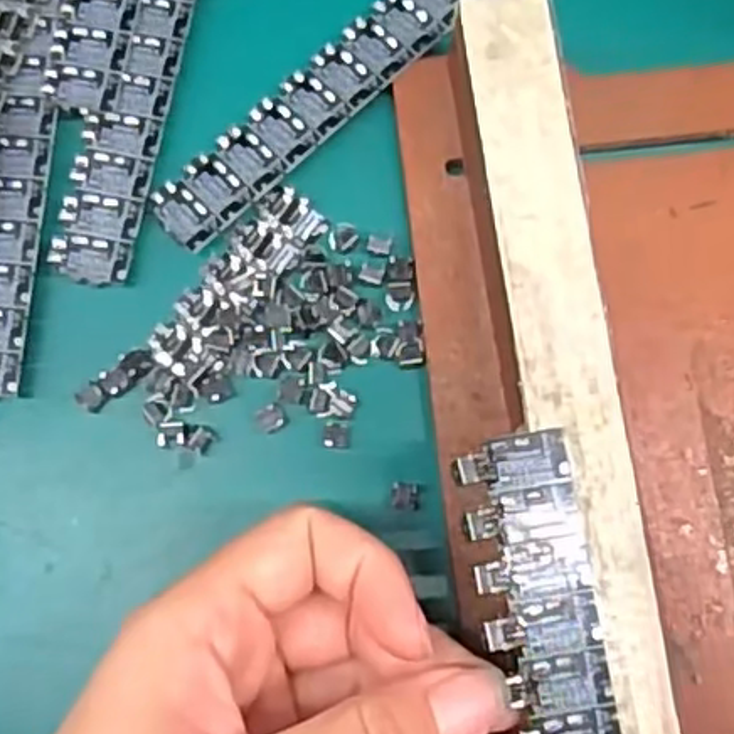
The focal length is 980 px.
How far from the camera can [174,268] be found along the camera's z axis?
246mm

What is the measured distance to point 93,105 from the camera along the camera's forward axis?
246mm

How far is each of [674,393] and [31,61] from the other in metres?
0.180

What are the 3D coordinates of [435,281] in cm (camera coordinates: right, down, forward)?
(1.7, -2.1, 24.4)

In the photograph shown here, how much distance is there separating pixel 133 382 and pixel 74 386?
0.015 metres

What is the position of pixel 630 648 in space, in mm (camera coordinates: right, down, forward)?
(53, 56, 202)

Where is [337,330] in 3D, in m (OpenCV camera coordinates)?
(-0.007, -0.009, 0.243)

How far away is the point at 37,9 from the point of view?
0.813ft

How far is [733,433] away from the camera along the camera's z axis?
0.787 ft

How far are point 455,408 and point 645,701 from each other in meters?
0.077

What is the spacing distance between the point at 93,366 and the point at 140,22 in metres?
0.089

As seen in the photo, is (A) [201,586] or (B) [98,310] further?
(B) [98,310]

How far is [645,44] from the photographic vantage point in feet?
0.857

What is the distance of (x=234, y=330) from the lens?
243 millimetres

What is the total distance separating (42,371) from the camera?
0.240 m

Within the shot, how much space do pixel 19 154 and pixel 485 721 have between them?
0.563 feet

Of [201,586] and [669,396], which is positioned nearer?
[201,586]

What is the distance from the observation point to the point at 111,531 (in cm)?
23.9

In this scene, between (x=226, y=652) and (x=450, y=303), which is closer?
(x=226, y=652)

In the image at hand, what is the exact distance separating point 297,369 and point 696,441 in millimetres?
98

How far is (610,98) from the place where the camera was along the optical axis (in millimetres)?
257
